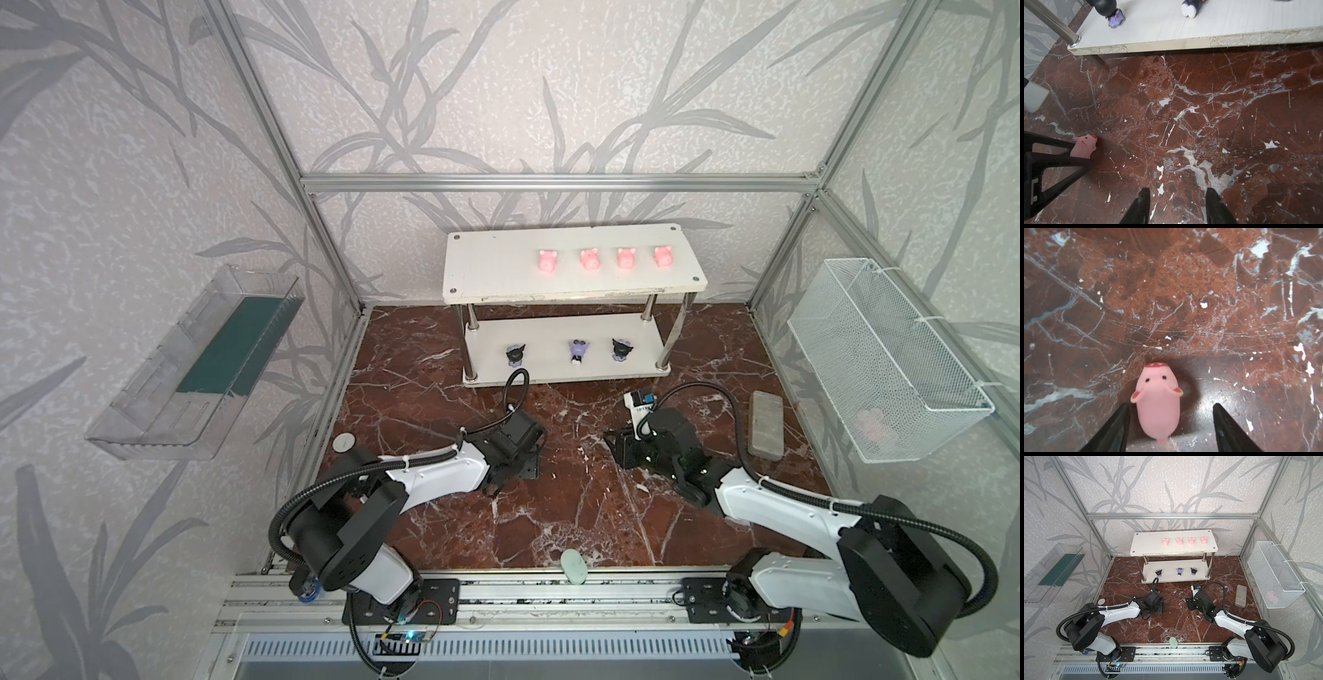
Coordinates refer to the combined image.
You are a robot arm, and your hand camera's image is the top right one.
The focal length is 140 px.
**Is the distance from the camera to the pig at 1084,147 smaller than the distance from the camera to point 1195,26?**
no

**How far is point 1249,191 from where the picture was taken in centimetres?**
14.5

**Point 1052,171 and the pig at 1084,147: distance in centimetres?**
10.6

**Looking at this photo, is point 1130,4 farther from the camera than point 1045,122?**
no

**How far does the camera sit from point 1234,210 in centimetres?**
14.3

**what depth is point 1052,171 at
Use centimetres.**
26.5

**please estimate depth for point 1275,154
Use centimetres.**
15.0

